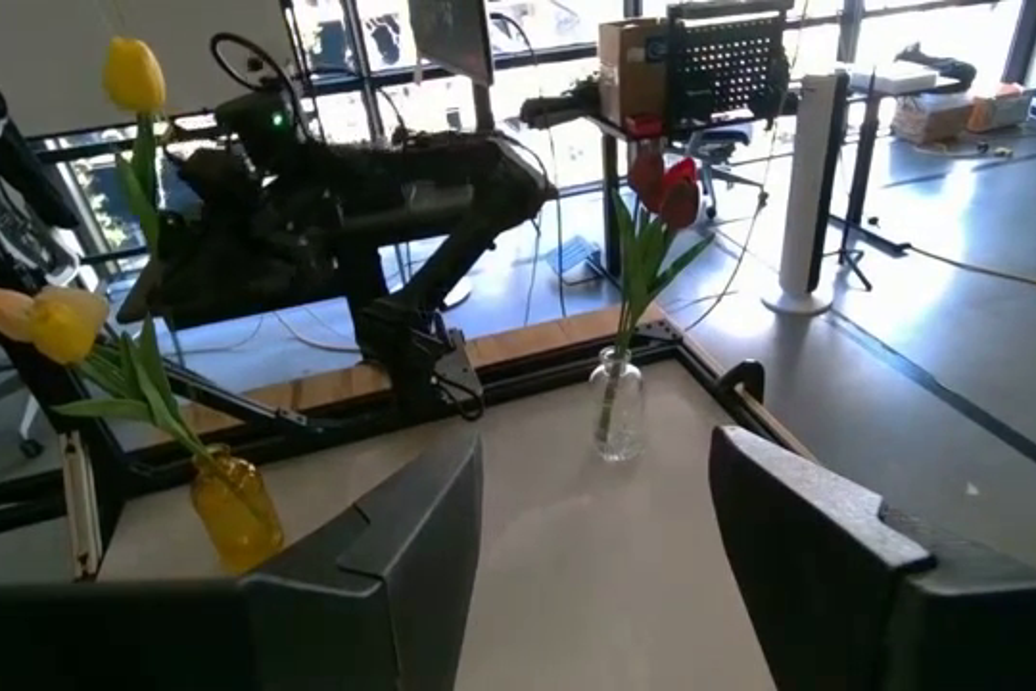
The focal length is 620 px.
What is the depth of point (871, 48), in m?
4.088
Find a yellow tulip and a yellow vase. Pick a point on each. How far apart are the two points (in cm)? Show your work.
Yellow tulip: at (131, 68), depth ≈ 40.9 cm
Yellow vase: at (229, 498), depth ≈ 58.1 cm
Difference across the image ≈ 32.8 cm
Depth difference = 58.1 - 40.9 = 17.2 cm
Distance = sqrt(difference across the image^2 + depth difference^2) = sqrt(32.8^2 + 17.2^2) = 37.0 cm
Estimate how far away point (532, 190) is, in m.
0.766
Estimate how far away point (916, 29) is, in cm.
416.5
